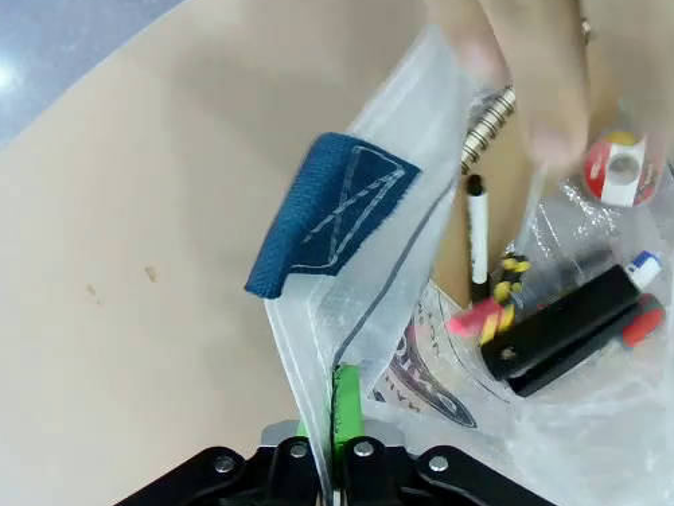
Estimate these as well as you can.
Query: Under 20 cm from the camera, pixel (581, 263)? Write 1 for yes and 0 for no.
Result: 0
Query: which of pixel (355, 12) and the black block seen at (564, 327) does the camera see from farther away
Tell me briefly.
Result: That's pixel (355, 12).
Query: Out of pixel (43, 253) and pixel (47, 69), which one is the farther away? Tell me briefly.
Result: It's pixel (47, 69).
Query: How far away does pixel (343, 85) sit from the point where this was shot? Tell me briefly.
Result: I'd say 36.9 cm.
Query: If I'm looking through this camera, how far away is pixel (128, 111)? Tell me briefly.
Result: Its depth is about 38.2 cm.
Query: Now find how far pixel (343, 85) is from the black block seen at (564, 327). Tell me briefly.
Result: Just about 24.2 cm.
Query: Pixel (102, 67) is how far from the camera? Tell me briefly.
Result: It's roughly 38.5 cm from the lens.
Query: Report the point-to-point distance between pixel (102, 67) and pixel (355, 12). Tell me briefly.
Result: Approximately 23.0 cm.
